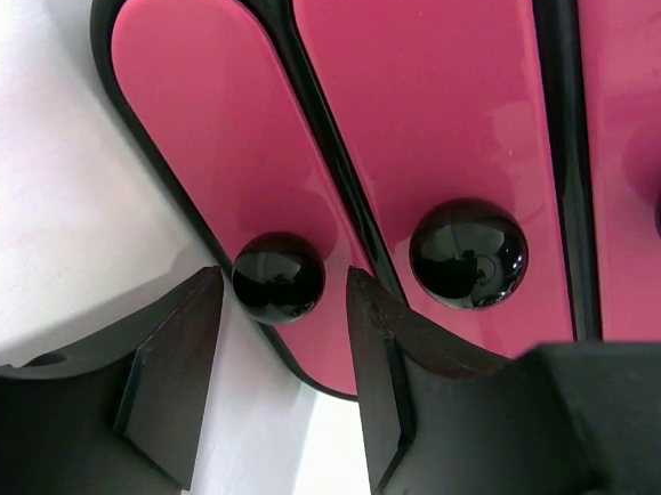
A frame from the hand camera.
Would swinging the camera left bring the knob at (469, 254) closer to the middle of the image?
1. no
2. yes
1
Which side edge, right or left, would the knob leave the frame through if it took the shortest horizontal path out?
1. left
2. right
2
